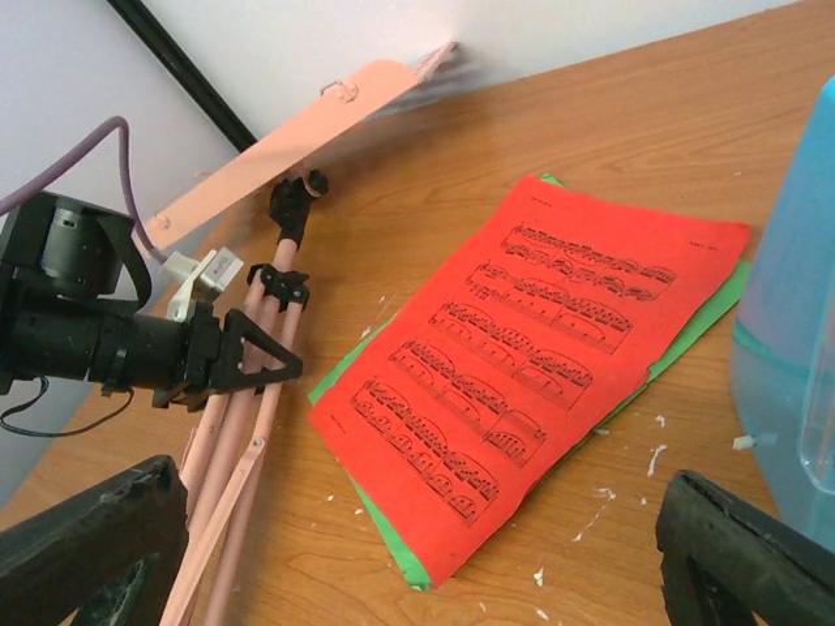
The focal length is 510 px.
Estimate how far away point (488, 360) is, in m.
0.378
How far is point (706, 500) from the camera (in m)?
0.084
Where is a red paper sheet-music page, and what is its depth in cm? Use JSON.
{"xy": [543, 322], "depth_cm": 37.5}
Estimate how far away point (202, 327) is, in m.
0.380
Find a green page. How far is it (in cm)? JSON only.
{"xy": [720, 303], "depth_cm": 31.7}
